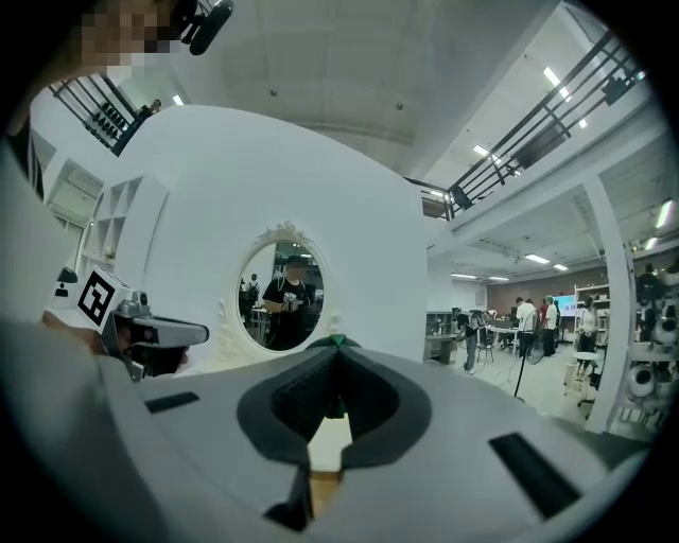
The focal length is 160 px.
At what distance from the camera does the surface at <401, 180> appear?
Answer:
0.98 m.
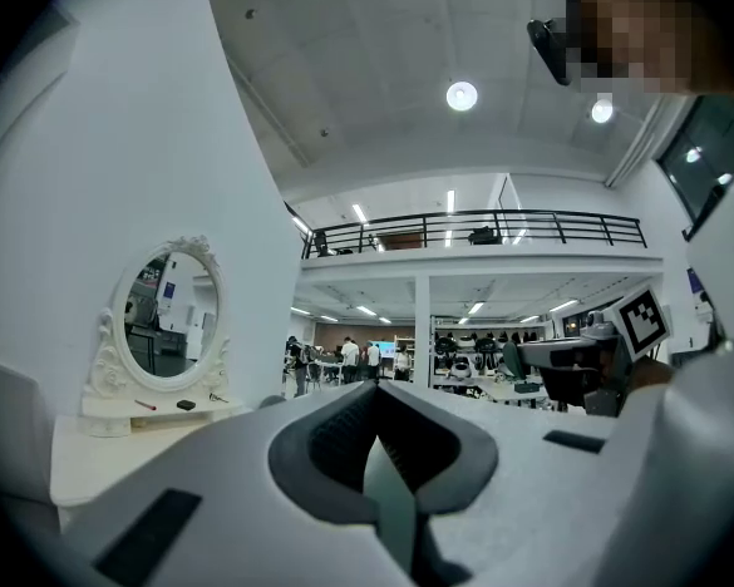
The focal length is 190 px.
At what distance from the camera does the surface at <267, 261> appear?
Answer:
1.19 m.
